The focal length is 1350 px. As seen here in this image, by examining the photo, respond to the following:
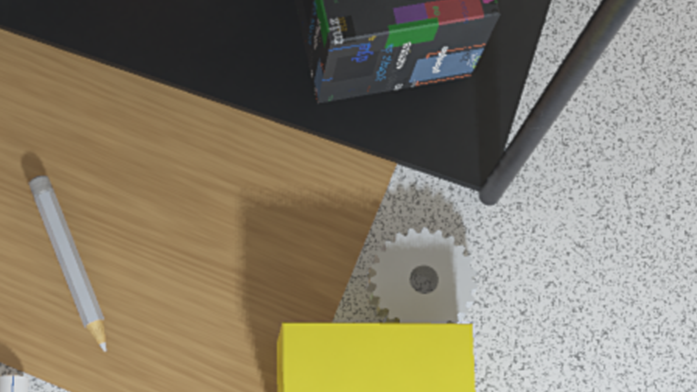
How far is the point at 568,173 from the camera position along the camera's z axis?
2.172 feet

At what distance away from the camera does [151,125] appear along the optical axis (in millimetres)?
647

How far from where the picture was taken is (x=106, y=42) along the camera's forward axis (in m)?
0.651

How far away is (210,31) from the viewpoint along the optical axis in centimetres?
65.9

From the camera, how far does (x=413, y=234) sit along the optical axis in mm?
626

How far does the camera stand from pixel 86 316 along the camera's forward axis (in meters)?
0.606

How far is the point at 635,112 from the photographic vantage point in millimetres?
675

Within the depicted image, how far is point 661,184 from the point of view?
66.5 centimetres
